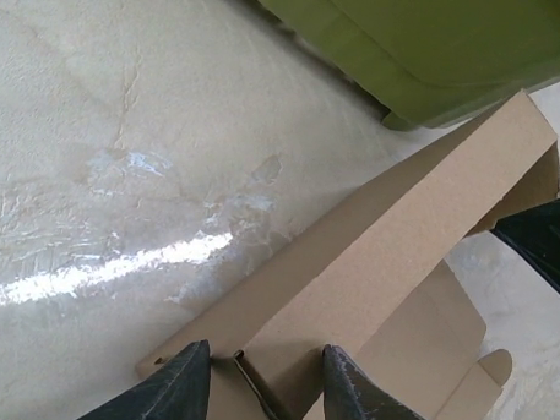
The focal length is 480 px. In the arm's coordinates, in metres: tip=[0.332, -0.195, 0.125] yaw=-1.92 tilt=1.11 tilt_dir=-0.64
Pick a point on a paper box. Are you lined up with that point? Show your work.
Paper box: at (336, 284)
Going straight down, the gripper lands at: (264, 354)
Gap right in the picture ≈ 0.018 m
Gap up in the picture ≈ 0.021 m
Picture right, in the arm's axes = (cos(yaw), sin(yaw)) = (cos(-1.92), sin(-1.92)) = (-0.342, -0.940)
Picture up, in the arm's axes = (-sin(yaw), cos(yaw)) = (0.940, -0.342)
Move = gap right · picture right + gap up · picture up = 0.018 · (-0.342, -0.940) + 0.021 · (0.940, -0.342) = (0.014, -0.024) m
Goal = tip + move = (0.332, -0.195) + (0.014, -0.024) = (0.346, -0.219) m
Length of the move = √(0.014² + (-0.024)²) = 0.028 m
Lined up (within 0.02 m)? 0.028 ≥ 0.02, so no
